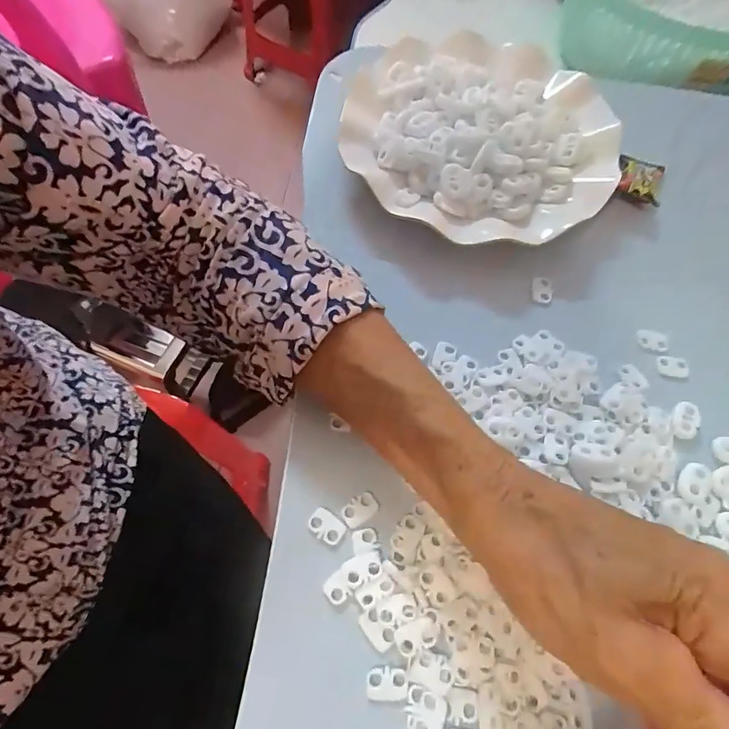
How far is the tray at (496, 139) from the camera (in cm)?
33.0
